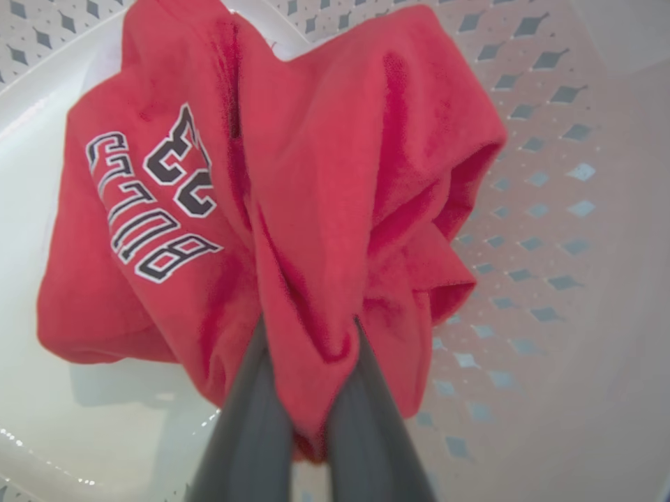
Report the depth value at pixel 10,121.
145 millimeters

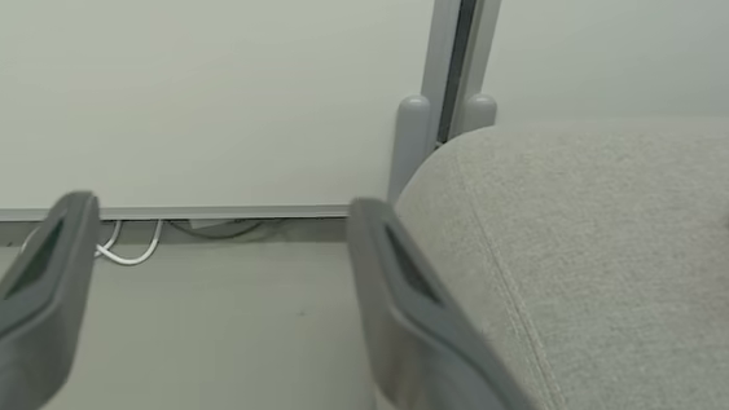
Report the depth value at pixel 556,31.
783 millimeters

